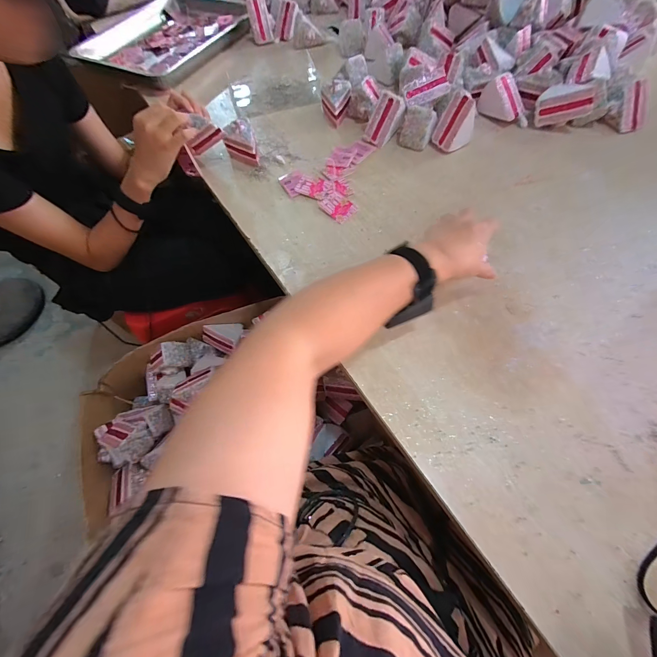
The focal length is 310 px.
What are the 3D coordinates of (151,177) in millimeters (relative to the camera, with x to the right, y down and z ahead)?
(-307, -262, 533)

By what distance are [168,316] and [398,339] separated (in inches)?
23.72

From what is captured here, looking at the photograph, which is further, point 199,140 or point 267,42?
point 267,42

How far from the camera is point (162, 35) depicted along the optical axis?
91.1cm

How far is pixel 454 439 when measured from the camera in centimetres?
37.2

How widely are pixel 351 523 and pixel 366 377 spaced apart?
0.584 ft

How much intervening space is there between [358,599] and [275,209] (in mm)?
557

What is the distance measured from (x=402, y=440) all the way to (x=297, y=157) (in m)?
0.580

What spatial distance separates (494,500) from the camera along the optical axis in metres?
0.342

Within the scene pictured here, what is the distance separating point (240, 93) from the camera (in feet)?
2.504

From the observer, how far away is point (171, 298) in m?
0.738

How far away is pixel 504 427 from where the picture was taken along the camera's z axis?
0.375m

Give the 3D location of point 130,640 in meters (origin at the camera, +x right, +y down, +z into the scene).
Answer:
(-0.059, 0.093, 0.092)

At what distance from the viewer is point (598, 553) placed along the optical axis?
314 millimetres

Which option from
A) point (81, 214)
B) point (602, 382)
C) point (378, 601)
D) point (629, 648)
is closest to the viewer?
point (378, 601)

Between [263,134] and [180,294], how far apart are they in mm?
416

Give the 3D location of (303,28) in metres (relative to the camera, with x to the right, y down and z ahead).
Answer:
(-0.068, -0.808, 0.826)

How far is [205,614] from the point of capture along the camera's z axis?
10.6 cm

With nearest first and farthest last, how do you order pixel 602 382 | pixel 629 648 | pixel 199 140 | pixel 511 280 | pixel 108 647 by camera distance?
pixel 108 647 → pixel 629 648 → pixel 602 382 → pixel 511 280 → pixel 199 140

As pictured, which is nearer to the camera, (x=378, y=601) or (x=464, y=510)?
(x=378, y=601)

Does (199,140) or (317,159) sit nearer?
(199,140)

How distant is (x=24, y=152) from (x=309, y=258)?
504 mm

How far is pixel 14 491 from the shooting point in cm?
110.6
